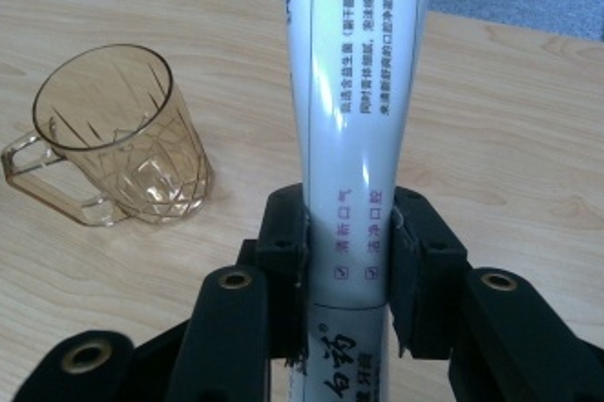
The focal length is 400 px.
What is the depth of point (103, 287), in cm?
26.7
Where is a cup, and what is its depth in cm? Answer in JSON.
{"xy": [112, 123], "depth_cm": 27.8}
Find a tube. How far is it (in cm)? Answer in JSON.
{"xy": [356, 21], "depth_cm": 7.8}
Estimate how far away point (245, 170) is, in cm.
30.6
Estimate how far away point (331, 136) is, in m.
0.084
